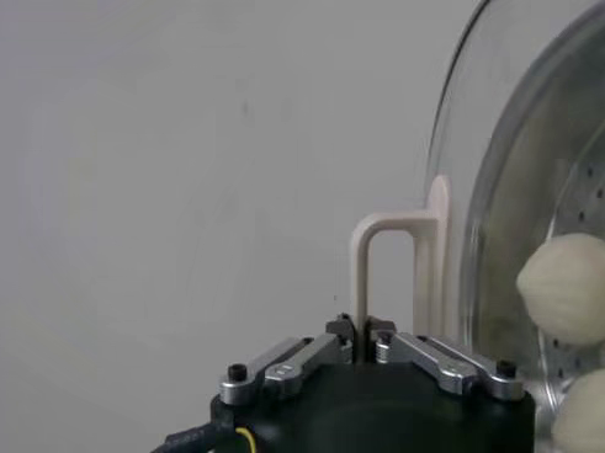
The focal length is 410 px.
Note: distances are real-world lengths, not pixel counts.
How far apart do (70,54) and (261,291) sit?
374 millimetres

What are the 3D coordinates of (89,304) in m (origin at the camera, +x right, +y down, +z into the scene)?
(-0.269, 0.100, 0.536)

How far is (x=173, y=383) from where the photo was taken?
21.07 inches

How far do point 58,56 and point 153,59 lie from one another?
0.387 ft

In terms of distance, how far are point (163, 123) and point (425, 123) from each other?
1.070 ft

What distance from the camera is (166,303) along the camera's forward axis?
1.726 ft

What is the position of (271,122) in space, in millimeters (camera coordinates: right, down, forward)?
(-37, -129, 510)

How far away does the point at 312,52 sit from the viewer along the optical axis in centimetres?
50.3

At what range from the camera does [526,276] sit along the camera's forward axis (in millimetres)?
279

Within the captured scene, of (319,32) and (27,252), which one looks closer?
(319,32)

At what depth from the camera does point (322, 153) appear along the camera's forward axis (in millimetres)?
511

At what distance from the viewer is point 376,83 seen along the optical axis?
0.503 meters

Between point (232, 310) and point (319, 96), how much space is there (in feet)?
0.960

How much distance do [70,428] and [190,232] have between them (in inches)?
12.12

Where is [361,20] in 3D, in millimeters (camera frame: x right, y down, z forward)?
(74, -256, 498)

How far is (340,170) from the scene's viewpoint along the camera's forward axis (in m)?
0.511

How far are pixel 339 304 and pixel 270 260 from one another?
106 mm

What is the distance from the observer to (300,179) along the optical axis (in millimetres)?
514

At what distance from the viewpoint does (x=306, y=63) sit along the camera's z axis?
0.504 m
